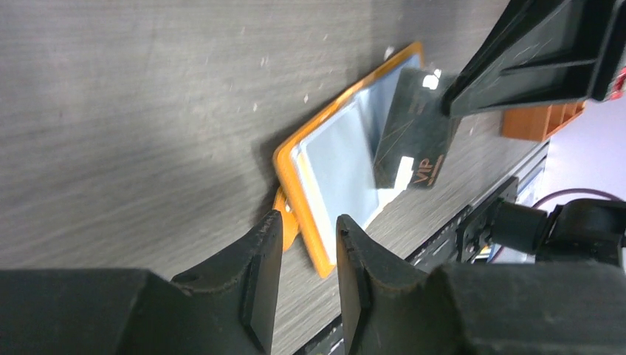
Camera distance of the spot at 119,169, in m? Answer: roughly 0.125m
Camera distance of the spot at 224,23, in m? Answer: roughly 0.140m
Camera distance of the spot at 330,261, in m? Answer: roughly 0.214m
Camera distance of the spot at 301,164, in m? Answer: roughly 0.175m
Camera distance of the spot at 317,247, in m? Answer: roughly 0.201m
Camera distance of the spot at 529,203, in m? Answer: roughly 0.623m
